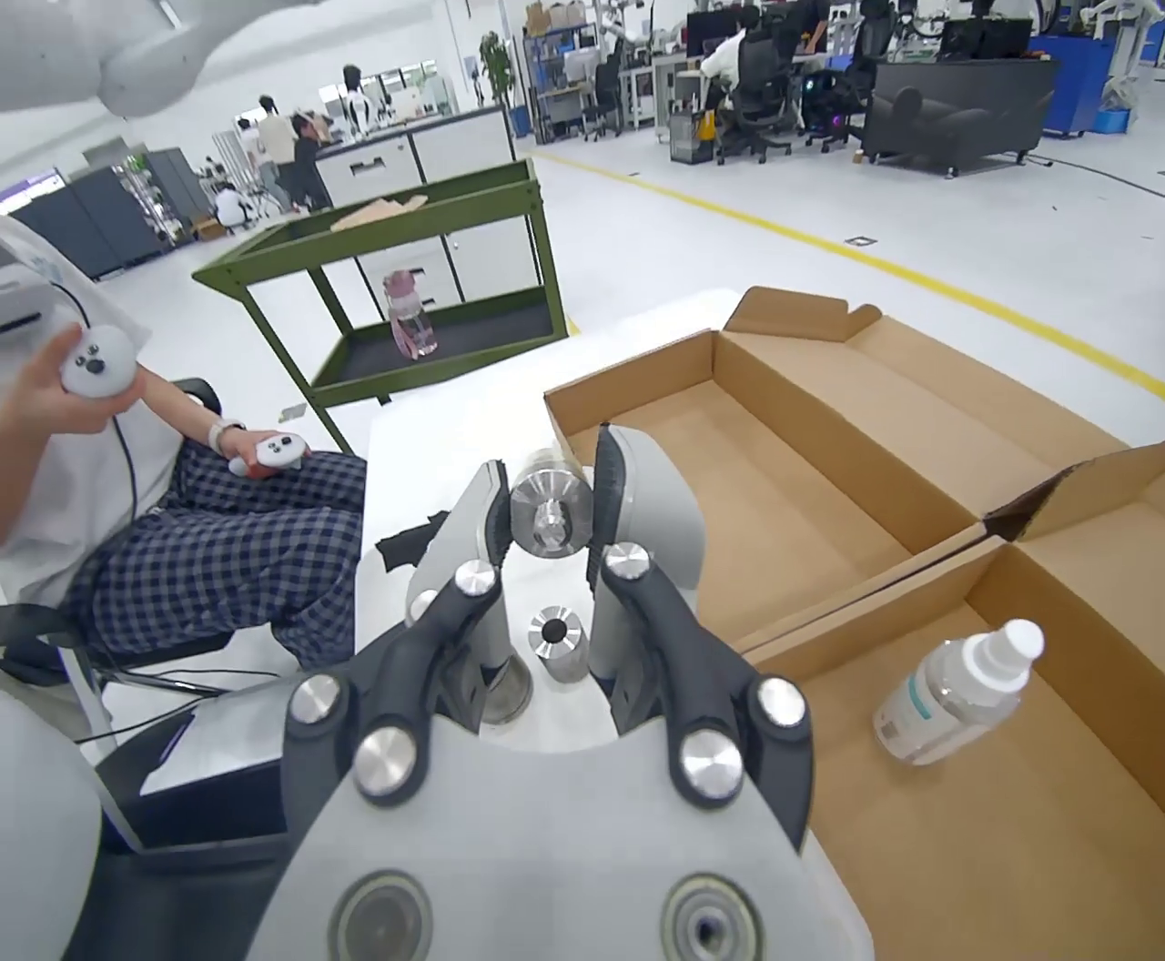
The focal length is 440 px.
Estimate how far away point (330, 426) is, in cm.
108.4
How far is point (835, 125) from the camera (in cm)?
352.2
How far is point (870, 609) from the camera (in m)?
0.24
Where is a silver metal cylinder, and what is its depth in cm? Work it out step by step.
Pixel: (556, 635)
Edge pixels: (545, 608), (576, 682)
Size in pixels = sqrt((576 - 545)**2 + (682 - 608)**2) = 80 px
Actual size ~ 5.8 cm
Depth = focal length * actual size / size in pixels = 440 * 5.8 / 80 = 31.9 cm
